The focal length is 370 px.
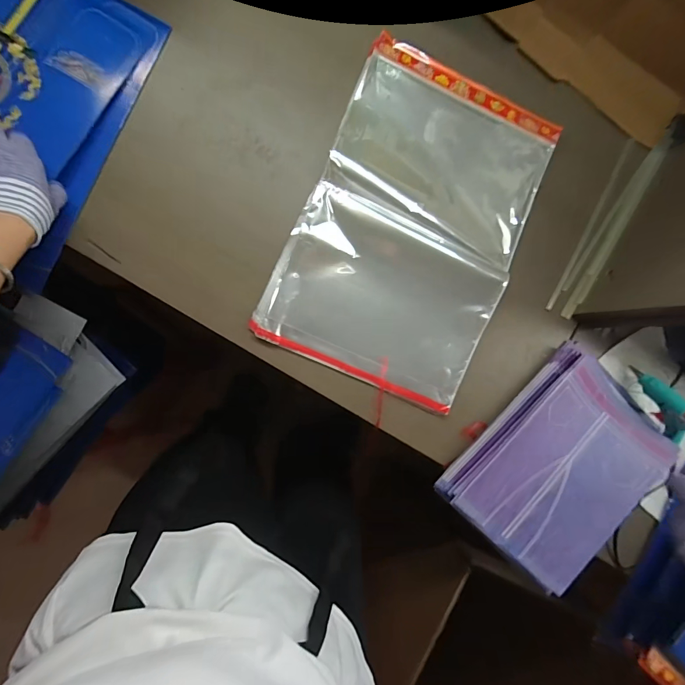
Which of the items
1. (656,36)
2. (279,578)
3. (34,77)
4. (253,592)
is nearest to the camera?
(253,592)

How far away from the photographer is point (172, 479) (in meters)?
0.47

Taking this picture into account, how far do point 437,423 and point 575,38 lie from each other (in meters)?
0.65

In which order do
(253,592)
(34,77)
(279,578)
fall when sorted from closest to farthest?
(253,592) < (279,578) < (34,77)

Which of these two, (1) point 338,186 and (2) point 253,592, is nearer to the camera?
(2) point 253,592

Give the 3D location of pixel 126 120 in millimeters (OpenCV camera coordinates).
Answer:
(-283, -291, 492)

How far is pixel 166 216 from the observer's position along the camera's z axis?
0.52 metres

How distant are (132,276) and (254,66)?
1.096 ft

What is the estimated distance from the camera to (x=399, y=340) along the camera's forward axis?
0.55 meters

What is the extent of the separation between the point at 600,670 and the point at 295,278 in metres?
0.90

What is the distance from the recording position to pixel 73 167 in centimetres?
47.3

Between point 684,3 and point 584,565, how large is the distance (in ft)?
2.60

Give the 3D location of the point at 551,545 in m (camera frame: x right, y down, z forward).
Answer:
(0.305, 0.297, 0.548)

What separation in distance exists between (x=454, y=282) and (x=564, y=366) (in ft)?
0.66

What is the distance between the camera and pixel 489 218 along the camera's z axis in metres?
0.54

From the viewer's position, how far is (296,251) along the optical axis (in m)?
0.51

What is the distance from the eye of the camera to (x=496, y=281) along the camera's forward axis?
1.749 ft

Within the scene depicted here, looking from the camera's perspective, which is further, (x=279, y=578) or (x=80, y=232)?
(x=80, y=232)

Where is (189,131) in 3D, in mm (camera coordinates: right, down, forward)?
(-207, -284, 505)

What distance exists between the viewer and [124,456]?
1129 mm

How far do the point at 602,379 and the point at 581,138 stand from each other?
0.39 m

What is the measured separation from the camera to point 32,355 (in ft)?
1.68

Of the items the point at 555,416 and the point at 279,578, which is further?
the point at 555,416
